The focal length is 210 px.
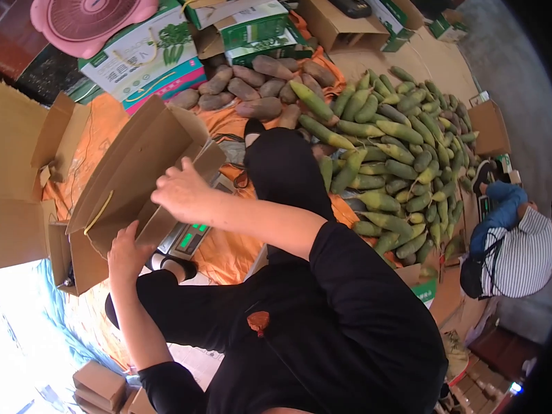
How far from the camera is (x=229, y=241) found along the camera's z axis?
751mm

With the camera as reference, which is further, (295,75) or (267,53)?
(295,75)

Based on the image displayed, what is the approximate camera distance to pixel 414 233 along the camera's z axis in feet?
2.29

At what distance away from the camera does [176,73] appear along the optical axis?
597 millimetres

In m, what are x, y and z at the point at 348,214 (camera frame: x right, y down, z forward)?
(0.290, 0.031, 0.809)

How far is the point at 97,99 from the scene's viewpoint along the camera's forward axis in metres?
0.66

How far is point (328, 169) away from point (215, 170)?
0.41 meters

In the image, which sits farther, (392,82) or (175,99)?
(392,82)

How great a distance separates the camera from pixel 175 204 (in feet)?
0.95

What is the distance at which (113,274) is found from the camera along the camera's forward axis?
0.852 feet

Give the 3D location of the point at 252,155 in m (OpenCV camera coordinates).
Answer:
(-0.042, -0.093, 0.373)

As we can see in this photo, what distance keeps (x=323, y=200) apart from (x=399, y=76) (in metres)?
0.97

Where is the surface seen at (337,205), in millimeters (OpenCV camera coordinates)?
(243, -6, 807)

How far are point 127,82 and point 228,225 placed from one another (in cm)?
67.5

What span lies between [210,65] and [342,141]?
57.7 centimetres

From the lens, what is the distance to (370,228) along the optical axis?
776mm

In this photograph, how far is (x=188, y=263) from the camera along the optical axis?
0.71 meters

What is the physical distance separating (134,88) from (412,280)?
144.7cm

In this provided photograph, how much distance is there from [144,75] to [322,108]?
653mm

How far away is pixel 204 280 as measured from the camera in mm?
758
